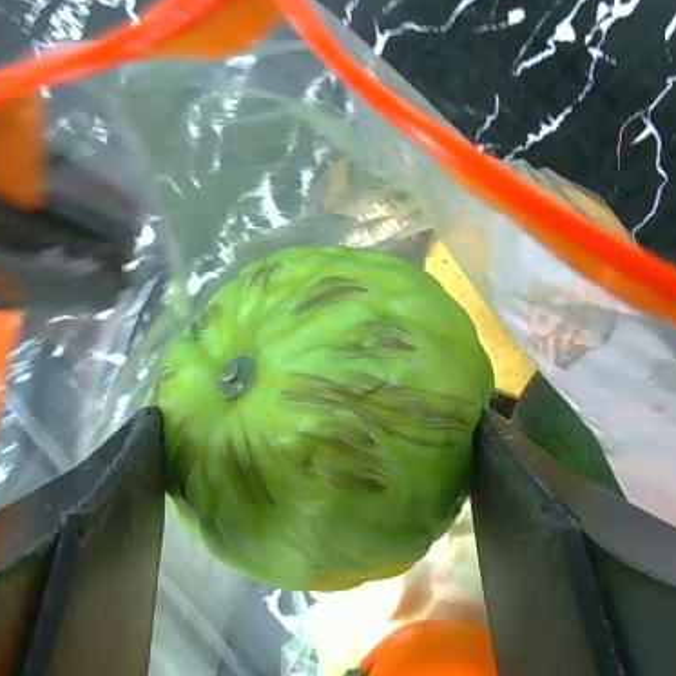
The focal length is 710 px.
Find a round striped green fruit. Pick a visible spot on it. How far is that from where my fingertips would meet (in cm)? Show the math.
Where the fingertips would meet: at (323, 430), depth ≈ 14.9 cm
Round striped green fruit: at (321, 397), depth ≈ 12.8 cm
Ahead = object depth - fingertip depth = 12.8 - 14.9 = -2.1 cm
Right of the fingertips ≈ 0.0 cm
Down from the fingertips ≈ -0.9 cm
Total distance = √(ahead² + right² + down²) = √((-2.1)² + 0.0² + (-0.9)²) = 2.3 cm
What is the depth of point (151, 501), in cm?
12.2
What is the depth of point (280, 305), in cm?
14.0
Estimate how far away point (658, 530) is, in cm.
8.5
